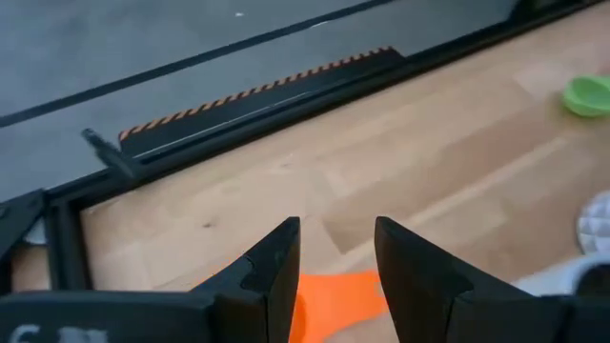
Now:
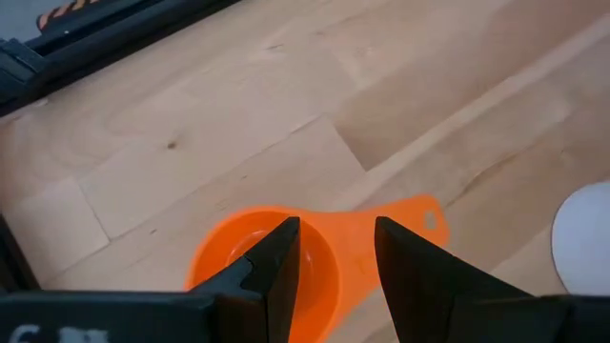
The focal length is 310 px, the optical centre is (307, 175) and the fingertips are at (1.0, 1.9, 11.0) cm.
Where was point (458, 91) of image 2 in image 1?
[414, 201]
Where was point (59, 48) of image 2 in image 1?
[153, 161]
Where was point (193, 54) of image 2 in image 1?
[232, 167]
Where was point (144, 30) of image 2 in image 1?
[204, 152]
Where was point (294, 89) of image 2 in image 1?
[296, 193]
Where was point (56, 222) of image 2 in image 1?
[122, 271]
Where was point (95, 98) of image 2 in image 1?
[166, 191]
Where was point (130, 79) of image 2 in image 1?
[189, 181]
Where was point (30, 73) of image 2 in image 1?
[134, 174]
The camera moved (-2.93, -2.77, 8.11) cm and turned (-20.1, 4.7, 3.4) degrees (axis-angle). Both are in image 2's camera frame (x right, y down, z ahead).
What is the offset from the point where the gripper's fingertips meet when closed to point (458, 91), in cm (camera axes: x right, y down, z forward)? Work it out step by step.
Same point in image 1: (414, 201)
Lens distortion: small
With the camera's turn undone = (414, 201) rotated by (20.1, -4.7, -3.4) degrees = (387, 85)
Shift in x = 387 - 458 = -71 px
Pixels from centre = 387 - 307 = 80 px
Depth = (focal length × move right - pixels from centre × move ahead) / shift = (310 × (-2.93) - 80 × 8.11) / (-71) = (-908.3 - 648.8) / (-71) = -1557.1 / (-71) = 21.9 cm
Right of the camera = (x - centre x) × depth / focal length = (458 - 307) × 21.9 / 310 = 10.7 cm
Down from the camera = (y - centre y) × depth / focal length = (91 - 175) × 21.9 / 310 = -5.9 cm
From the fingertips = (right, down, depth) - fingertips = (10.7, -5.9, 21.9) - (1.0, 1.9, 11.0) = (9.7, -7.8, 10.9) cm
If I closed now, would that point be between the fingertips? no
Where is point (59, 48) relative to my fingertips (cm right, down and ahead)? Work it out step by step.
Same point in image 1: (153, 161)
Lens distortion: small
With the camera's turn undone = (153, 161) rotated by (20.1, -4.7, -3.4) degrees = (102, 53)
Shift in x = 102 - 59 = 43 px
Pixels from centre = 102 - 307 = -205 px
Depth = (focal length × move right - pixels from centre × move ahead) / shift = (310 × (-2.93) - (-205) × 8.11) / 43 = (-908.3 - (-1662.55)) / 43 = 754.25 / 43 = 17.5 cm
Right of the camera ≈ -14.2 cm
Down from the camera ≈ -7.3 cm
From the fingertips = (right, down, depth) - fingertips = (-14.2, -7.3, 17.5) - (1.0, 1.9, 11.0) = (-15.2, -9.2, 6.5) cm
If I closed now, would that point be between the fingertips? no
